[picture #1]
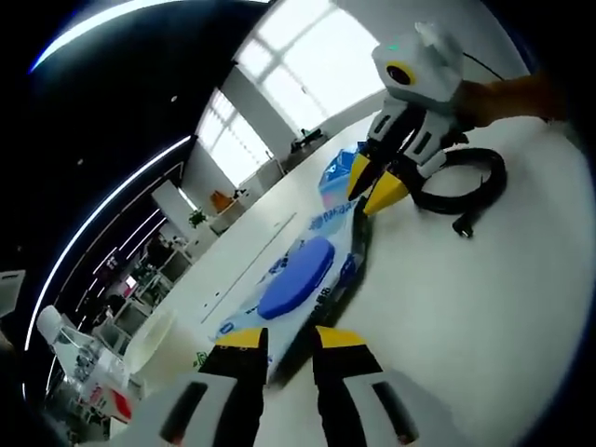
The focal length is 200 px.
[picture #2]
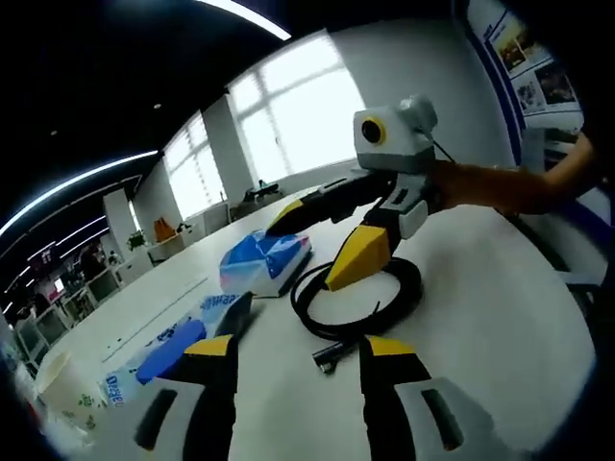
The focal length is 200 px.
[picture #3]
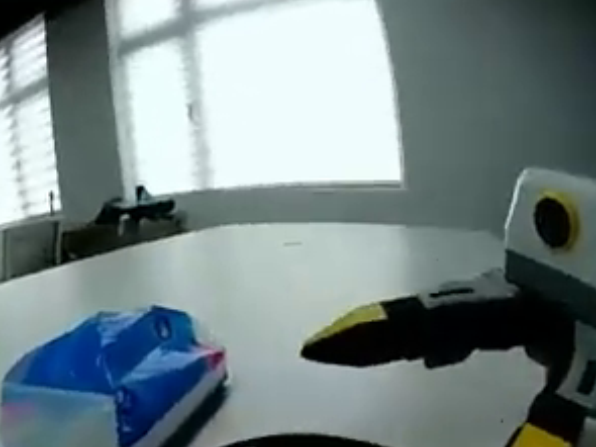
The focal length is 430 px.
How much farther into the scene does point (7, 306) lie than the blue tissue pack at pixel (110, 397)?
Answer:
~0.429 m.
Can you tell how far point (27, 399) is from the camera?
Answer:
~0.183 m.
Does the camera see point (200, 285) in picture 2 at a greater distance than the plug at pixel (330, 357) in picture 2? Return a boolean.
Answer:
True
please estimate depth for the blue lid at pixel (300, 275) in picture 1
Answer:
~0.187 m.
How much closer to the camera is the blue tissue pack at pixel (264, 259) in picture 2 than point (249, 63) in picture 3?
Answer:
2.120 m.
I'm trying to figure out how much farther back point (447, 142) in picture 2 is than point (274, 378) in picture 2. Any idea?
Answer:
~1.260 m.
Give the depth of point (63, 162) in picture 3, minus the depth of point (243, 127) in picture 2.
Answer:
0.395 m.
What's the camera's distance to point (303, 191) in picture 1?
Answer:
~0.546 m.
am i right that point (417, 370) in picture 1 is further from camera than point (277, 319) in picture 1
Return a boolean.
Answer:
False
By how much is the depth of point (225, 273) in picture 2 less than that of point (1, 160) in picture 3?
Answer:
2.946 m.
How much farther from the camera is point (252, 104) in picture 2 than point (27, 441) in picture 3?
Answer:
2.099 m.
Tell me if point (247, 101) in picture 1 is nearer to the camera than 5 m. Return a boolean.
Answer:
True
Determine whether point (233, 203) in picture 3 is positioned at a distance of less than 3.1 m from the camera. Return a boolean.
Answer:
True
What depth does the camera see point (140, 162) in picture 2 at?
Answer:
~3.468 m.
